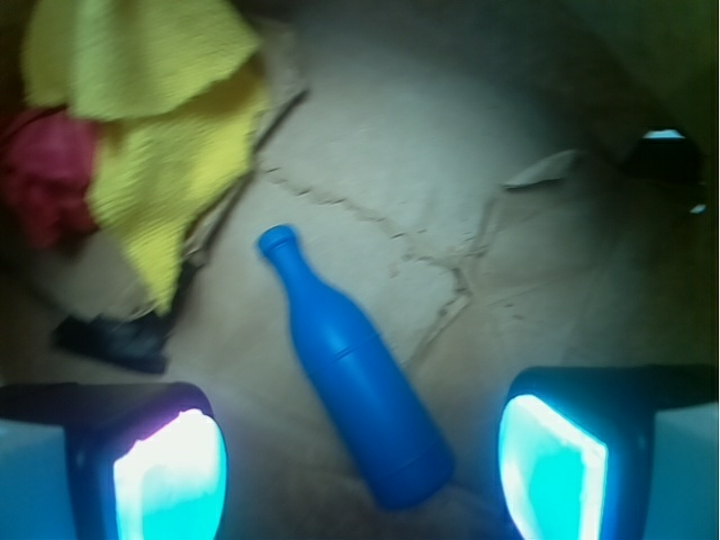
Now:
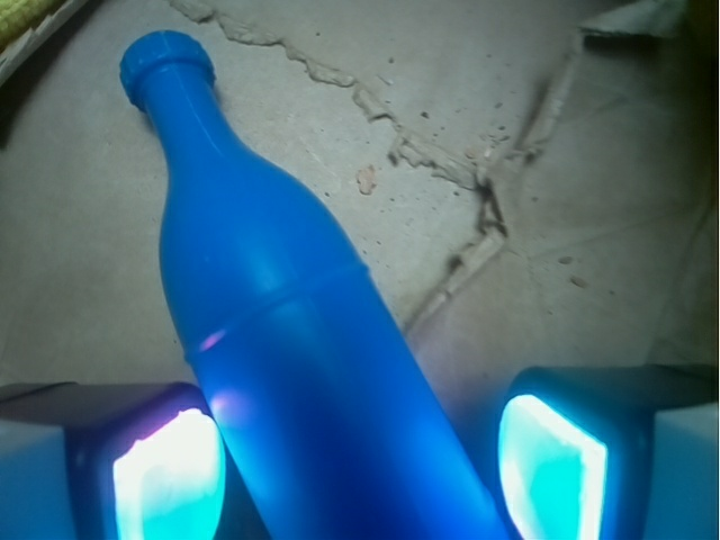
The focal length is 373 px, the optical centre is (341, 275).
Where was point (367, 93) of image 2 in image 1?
[390, 223]
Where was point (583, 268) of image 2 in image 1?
[519, 309]
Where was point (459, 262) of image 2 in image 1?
[445, 312]
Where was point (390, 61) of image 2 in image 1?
[403, 203]
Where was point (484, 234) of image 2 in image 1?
[458, 295]
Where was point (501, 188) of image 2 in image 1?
[465, 271]
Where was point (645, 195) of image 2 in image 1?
[557, 263]
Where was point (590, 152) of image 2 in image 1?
[519, 243]
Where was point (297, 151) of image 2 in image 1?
[355, 258]
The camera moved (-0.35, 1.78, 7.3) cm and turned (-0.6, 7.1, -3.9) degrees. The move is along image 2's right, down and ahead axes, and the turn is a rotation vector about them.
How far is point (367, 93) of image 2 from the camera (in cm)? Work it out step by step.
In image 1: (390, 223)
Lens distortion: small
With the camera's turn undone = (390, 223) rotated by (0.6, -7.1, 3.9) degrees = (347, 221)
Parallax in y = 221 - 93 = 128 px
Pixels from centre = 221 - 275 = -54 px
Depth = (focal length · move down - pixels from centre · move ahead) / parallax = (373 · 1.78 - (-54) · 7.3) / 128 = (663.94 - (-394.2)) / 128 = 1058.14 / 128 = 8.3 cm
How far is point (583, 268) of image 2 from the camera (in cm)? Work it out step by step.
In image 1: (519, 309)
Lens distortion: too large to triangulate
Depth by eye ≈ 8.2 cm
